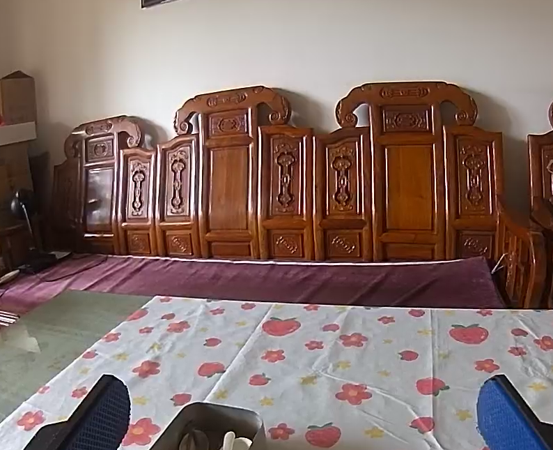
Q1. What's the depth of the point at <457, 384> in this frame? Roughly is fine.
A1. About 0.6 meters.

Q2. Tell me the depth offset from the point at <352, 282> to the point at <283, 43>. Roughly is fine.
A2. About 0.3 meters.

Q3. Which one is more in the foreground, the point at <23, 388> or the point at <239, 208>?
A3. The point at <23, 388>.

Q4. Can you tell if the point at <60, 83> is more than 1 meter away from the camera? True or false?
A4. True.

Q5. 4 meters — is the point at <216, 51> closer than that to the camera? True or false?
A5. True.

